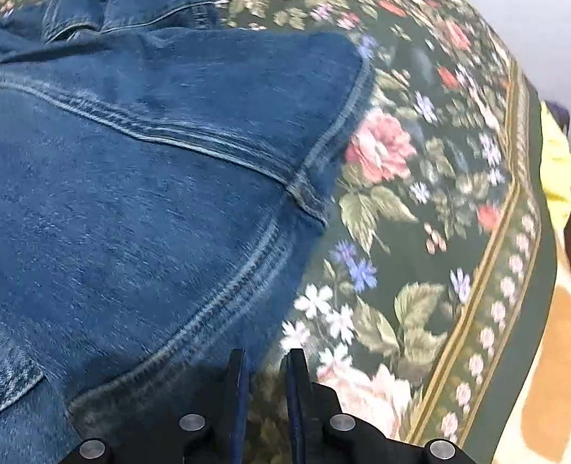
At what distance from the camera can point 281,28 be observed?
0.754 ft

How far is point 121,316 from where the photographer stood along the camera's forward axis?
3.92 inches

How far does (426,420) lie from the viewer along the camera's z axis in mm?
127

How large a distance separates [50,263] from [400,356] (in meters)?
0.155

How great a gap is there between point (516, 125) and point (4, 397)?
0.457 meters

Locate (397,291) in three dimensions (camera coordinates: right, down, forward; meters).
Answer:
(0.056, 0.028, 0.156)

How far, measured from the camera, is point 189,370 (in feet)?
0.326

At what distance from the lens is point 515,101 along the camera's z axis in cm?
31.6

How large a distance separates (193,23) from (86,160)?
156mm

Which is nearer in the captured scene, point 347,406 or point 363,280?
point 347,406

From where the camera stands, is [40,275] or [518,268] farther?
[518,268]

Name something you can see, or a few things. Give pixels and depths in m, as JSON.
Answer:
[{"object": "bedspread", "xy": [424, 212], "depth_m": 0.187}]

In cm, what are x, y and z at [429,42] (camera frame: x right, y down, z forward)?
(13.3, -17.8, 24.5)

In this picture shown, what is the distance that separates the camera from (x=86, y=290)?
0.329 ft

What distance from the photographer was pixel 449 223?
0.188 m

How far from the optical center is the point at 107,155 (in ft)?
0.408

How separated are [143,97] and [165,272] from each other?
92 mm

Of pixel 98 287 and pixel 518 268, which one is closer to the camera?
pixel 98 287
